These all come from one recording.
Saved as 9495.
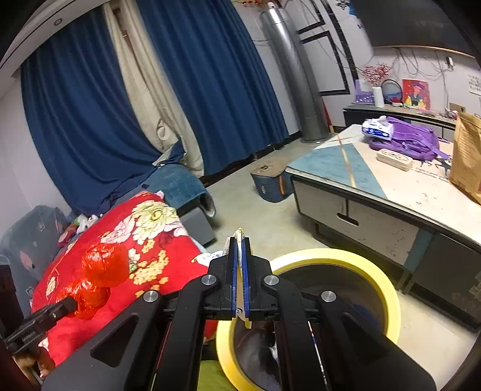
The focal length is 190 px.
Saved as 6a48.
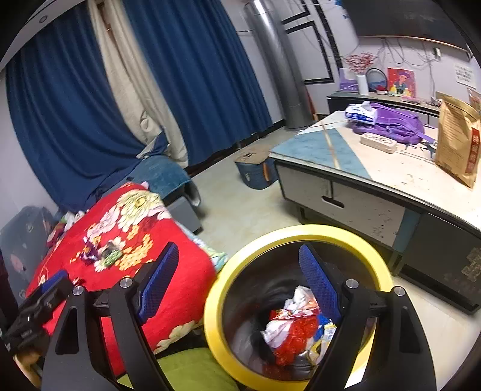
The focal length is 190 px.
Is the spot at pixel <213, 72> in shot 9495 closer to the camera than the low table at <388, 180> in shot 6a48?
no

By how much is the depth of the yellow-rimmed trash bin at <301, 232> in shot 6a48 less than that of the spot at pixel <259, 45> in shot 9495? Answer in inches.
54.7 inches

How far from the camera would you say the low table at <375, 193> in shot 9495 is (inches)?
17.6 inches

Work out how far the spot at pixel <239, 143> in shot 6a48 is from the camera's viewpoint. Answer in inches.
85.9 inches

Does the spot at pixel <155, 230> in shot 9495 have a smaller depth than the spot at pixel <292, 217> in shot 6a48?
yes

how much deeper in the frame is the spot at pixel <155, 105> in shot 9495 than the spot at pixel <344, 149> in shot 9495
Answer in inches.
27.3 inches

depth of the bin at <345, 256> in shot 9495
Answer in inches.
10.1 inches

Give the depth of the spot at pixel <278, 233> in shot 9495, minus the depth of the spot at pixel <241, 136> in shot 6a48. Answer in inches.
-39.9 inches

